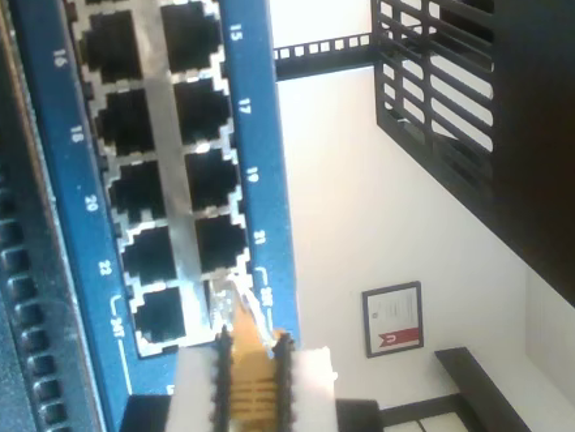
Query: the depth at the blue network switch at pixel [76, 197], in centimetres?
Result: 14.5 centimetres
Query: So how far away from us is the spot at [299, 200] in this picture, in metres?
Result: 3.600 metres
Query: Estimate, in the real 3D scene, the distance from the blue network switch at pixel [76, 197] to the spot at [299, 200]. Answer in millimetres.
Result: 3457 millimetres
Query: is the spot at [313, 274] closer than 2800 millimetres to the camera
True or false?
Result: false
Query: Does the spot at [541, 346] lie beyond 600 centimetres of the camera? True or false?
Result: false
